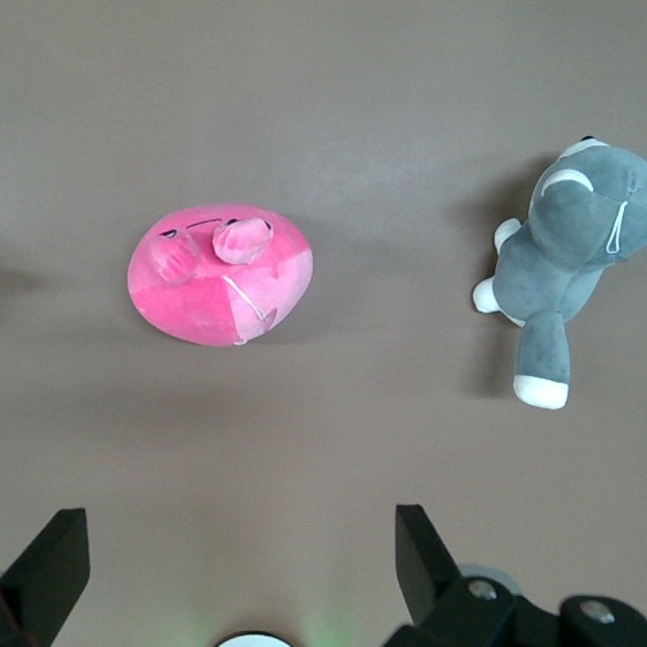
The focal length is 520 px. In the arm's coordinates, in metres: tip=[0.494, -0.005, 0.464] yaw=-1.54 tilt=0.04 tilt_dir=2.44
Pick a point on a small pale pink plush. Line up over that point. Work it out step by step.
Small pale pink plush: at (217, 272)
Going straight down, the gripper lands at: (272, 330)
Gap right in the image ≈ -0.046 m
Gap up in the image ≈ 0.062 m
Image right, in the arm's axes = (cos(yaw), sin(yaw)) = (cos(-1.54), sin(-1.54)) = (0.031, -1.000)
Image up, in the arm's axes = (-sin(yaw), cos(yaw)) = (1.000, 0.031)
Move = gap right × image right + gap up × image up = -0.046 × (0.031, -1.000) + 0.062 × (1.000, 0.031) = (0.061, 0.048) m
Target = tip + move = (0.494, -0.005) + (0.061, 0.048) = (0.555, 0.043) m
Length of the move = √(0.061² + 0.048²) = 0.078 m
Lined up to begin with (within 0.02 m)? 0.078 ≥ 0.02, so no
